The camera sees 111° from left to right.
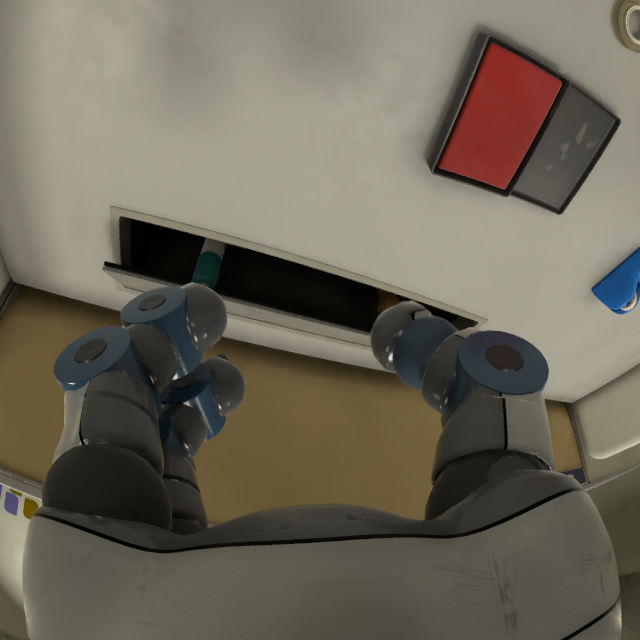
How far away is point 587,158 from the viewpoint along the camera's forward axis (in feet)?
0.618

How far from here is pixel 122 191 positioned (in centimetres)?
22.9

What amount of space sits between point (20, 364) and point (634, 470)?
19.661 ft

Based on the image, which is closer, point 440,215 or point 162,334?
point 162,334

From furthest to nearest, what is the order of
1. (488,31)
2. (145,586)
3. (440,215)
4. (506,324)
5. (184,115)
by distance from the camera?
(506,324) → (440,215) → (184,115) → (488,31) → (145,586)

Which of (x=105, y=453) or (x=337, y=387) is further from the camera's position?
(x=337, y=387)

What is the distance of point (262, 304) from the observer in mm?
279

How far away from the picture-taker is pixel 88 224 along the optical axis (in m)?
0.252

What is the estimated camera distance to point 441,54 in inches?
5.89

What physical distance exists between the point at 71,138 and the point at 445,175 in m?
0.289

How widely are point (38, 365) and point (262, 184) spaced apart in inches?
13.26

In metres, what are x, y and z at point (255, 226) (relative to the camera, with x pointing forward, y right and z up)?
(0.269, -0.055, 0.079)

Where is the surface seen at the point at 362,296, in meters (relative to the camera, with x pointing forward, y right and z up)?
(0.478, 0.062, 0.034)

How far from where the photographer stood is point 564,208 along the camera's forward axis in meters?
0.228

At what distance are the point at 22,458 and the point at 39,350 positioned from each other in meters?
0.134

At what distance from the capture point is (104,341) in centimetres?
7.0

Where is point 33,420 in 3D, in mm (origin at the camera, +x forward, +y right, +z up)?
(259, -320, -112)

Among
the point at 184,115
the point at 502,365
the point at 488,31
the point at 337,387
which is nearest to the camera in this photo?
the point at 502,365

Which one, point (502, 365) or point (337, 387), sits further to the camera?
point (337, 387)

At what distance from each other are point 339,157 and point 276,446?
31.8 cm

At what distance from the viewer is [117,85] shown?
0.510ft

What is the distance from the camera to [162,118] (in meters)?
0.183

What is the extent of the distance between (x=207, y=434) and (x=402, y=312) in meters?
0.078
